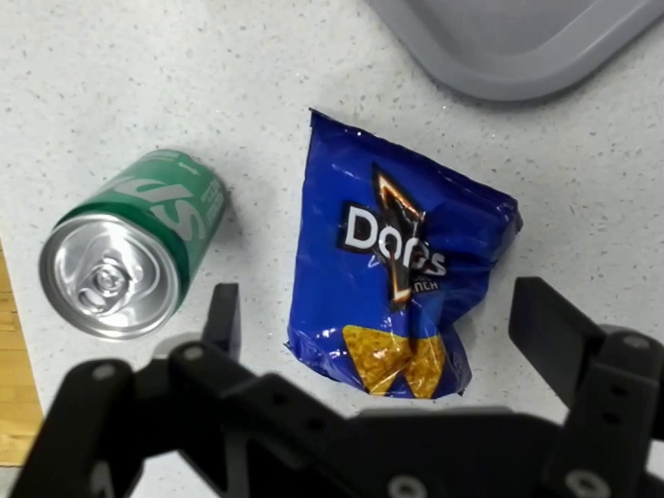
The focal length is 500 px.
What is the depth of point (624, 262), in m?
0.29
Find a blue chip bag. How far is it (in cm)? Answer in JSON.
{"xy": [410, 229], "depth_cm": 22.7}
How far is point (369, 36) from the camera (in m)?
0.25
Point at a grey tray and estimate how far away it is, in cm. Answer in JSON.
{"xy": [508, 49], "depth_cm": 24.7}
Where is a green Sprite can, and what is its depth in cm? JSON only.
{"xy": [124, 250], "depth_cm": 18.6}
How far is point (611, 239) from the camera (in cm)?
28.2
